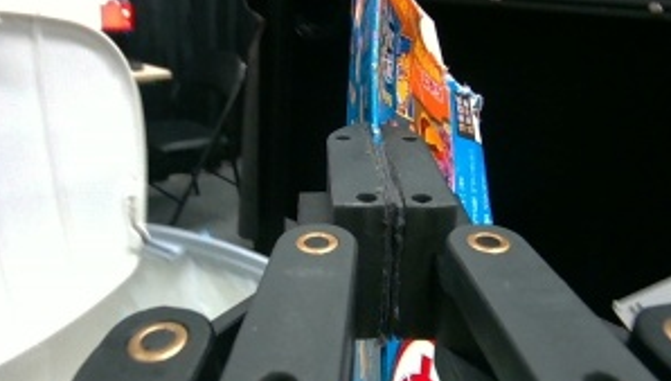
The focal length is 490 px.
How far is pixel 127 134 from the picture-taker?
0.885 ft

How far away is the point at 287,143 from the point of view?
66.05 inches

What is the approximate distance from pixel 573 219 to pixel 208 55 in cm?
184.6

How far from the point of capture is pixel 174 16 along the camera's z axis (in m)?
2.21

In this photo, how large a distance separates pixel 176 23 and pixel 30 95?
2.22 meters

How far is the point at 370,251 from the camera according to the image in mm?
89

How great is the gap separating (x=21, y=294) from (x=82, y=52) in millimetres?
119

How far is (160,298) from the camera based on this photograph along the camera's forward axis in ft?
0.97

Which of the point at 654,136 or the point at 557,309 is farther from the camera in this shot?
the point at 654,136

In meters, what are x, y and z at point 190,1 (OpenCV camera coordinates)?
(-0.674, -0.879, 2.249)

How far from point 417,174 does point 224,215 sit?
87.19 inches

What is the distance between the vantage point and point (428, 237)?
8.8 centimetres

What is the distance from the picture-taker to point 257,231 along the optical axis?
180.9 cm

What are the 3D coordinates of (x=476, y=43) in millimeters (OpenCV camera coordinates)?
(327, -340, 1124)

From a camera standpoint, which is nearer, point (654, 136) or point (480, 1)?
point (654, 136)

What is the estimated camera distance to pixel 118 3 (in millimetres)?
1963

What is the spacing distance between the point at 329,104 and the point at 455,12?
516mm

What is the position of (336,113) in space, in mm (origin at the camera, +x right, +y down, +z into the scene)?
(4, -238, 1517)

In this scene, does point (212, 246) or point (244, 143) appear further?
point (244, 143)

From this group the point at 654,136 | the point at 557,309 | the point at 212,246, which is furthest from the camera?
the point at 654,136

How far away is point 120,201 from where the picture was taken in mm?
274

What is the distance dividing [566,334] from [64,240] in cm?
25.2

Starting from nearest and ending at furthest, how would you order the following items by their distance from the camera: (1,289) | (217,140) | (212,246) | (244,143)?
(1,289), (212,246), (244,143), (217,140)
